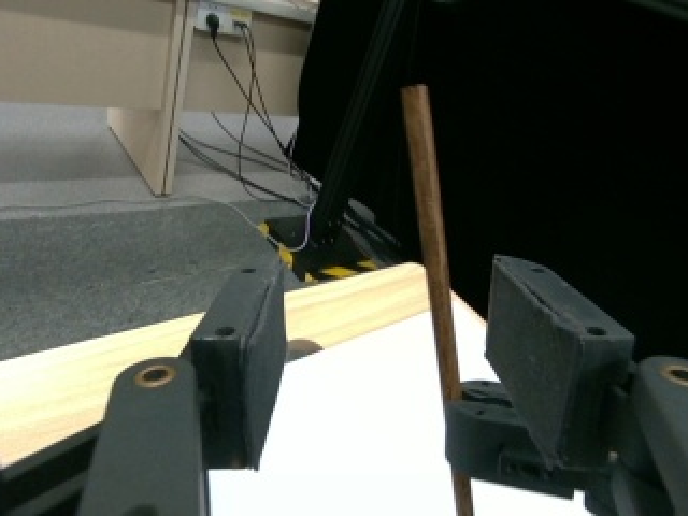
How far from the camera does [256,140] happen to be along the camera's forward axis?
7.723ft

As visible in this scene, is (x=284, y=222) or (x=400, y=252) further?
(x=284, y=222)

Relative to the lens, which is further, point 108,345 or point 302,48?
point 302,48

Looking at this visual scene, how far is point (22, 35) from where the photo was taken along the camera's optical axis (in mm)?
1191

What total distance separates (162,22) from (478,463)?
1535 mm

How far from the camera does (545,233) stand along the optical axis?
3.817 ft

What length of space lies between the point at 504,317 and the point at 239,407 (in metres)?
0.057

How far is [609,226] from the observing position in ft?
3.439

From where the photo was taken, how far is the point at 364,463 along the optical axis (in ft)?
1.135

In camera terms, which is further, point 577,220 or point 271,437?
point 577,220

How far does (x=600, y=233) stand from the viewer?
106.4 centimetres

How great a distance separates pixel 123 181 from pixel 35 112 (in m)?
0.596

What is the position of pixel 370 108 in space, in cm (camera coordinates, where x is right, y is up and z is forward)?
(8.2, 44.8, 139.5)

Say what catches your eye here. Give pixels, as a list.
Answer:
- stick (426, 194)

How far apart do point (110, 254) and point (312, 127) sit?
78.3cm

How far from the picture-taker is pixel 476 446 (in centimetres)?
14.4

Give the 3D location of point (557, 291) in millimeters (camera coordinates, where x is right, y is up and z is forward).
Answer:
(41, -6, 87)

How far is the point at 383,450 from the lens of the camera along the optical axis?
1.181 feet
